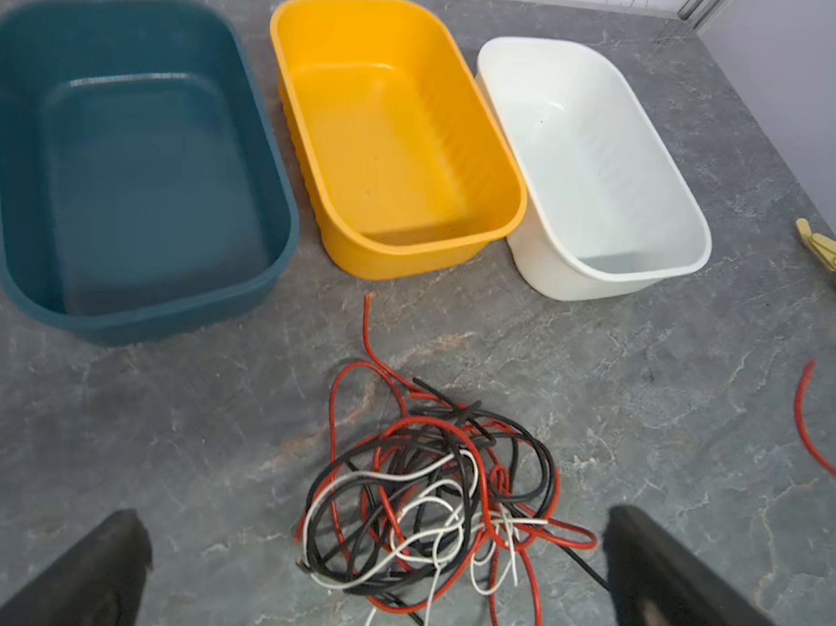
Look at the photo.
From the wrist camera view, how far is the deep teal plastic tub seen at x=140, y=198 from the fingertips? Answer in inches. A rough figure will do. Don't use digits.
Thirteen inches.
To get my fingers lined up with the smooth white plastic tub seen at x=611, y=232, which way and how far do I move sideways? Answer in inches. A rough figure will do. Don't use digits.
Ten inches right.
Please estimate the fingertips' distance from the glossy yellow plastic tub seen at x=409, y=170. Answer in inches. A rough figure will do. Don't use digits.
Fourteen inches.
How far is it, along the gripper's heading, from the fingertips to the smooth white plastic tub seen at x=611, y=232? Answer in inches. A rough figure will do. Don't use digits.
Fourteen inches.
